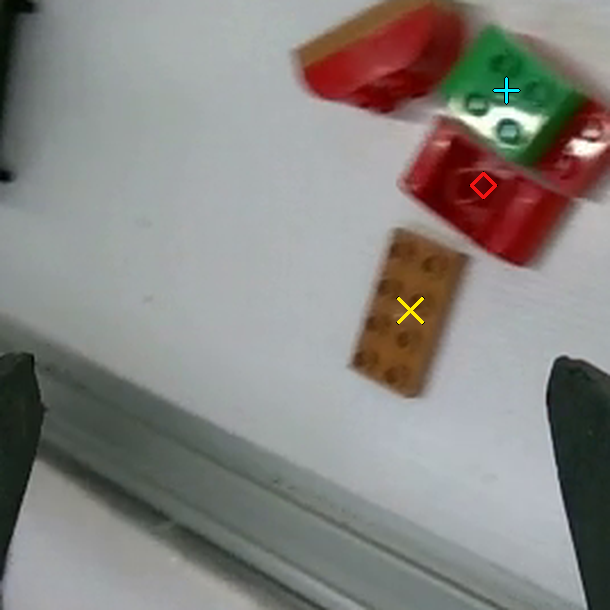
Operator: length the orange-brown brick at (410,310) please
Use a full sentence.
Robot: The object referred to as the orange-brown brick at (410,310) is roughly 6.4 cm long.
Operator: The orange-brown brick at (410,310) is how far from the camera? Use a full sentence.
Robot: From the viewpoint of this photo, the orange-brown brick at (410,310) is 36.1 cm away.
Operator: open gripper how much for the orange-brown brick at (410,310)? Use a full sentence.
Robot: The breadth of the orange-brown brick at (410,310) is about 3.5 cm.
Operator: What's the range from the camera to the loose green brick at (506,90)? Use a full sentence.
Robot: The loose green brick at (506,90) has a depth from the camera of 30.3 cm.
